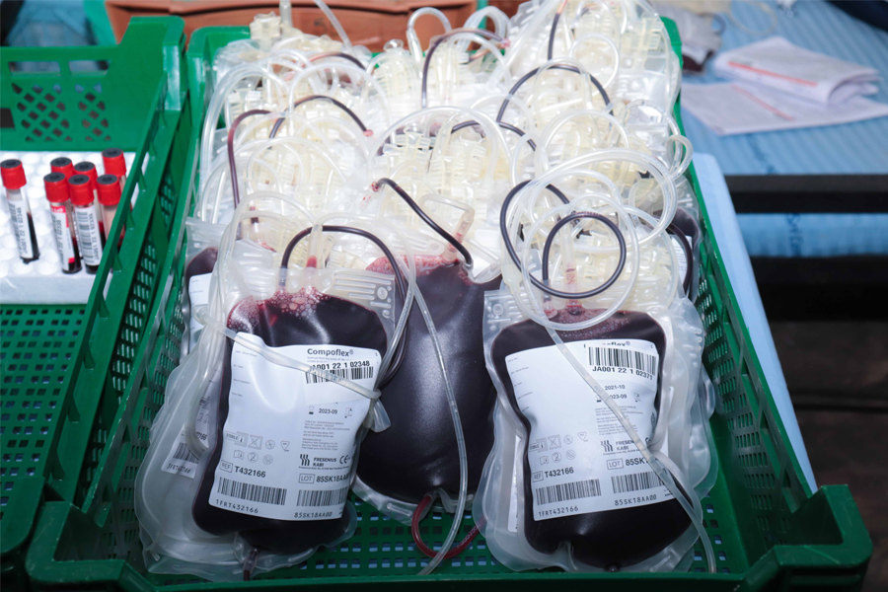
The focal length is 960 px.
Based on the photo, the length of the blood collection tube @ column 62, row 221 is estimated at 79 millimeters.
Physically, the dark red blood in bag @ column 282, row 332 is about 142 millimeters in length.
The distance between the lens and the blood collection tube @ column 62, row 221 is 664 millimeters.
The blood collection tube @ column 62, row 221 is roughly 15 millimeters across.
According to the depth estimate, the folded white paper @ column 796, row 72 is 1163 millimeters from the camera.
